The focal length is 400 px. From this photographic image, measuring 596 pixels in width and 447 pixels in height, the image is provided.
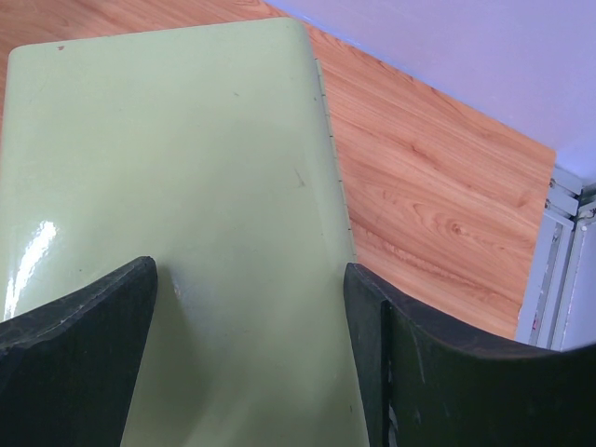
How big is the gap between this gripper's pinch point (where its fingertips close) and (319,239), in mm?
31

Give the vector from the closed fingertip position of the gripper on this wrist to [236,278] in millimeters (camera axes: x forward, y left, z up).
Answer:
(2, 5, -4)

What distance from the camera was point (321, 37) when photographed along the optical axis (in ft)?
1.492

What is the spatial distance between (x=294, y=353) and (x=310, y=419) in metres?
0.023

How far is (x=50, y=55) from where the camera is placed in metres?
0.174

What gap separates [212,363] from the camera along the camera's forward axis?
14.1 centimetres

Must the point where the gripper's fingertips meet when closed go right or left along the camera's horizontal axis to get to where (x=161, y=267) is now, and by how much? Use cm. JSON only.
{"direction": "left", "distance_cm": 3.3}

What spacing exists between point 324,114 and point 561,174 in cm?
42.5

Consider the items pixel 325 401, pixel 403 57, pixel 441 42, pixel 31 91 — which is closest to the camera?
pixel 325 401

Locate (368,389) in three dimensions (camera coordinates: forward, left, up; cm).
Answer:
(11.5, -2.0, -4.7)

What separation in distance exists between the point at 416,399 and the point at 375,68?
43.7cm

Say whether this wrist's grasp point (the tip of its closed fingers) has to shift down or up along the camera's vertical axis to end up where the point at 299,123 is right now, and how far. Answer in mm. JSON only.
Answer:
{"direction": "up", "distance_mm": 60}

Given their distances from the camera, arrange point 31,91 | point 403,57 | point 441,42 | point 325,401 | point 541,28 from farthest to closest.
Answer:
point 403,57
point 441,42
point 541,28
point 31,91
point 325,401

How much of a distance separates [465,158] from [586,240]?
0.187 m

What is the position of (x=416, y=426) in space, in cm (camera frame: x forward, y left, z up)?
(7.9, -2.3, -3.9)

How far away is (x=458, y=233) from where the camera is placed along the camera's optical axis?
412mm

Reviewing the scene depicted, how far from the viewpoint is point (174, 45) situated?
18.0 cm

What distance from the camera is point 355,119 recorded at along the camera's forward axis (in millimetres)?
428

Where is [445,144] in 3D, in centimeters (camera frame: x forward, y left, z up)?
(44.4, -15.8, 8.5)

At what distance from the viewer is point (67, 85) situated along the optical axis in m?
0.171

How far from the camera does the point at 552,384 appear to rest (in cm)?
4.7

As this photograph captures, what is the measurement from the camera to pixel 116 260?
0.148 m

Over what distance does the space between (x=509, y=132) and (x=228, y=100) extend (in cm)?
40.4

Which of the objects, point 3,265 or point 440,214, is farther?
point 440,214

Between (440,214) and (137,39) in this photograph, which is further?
(440,214)

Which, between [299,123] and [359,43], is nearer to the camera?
[299,123]

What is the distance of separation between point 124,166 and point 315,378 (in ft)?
0.368
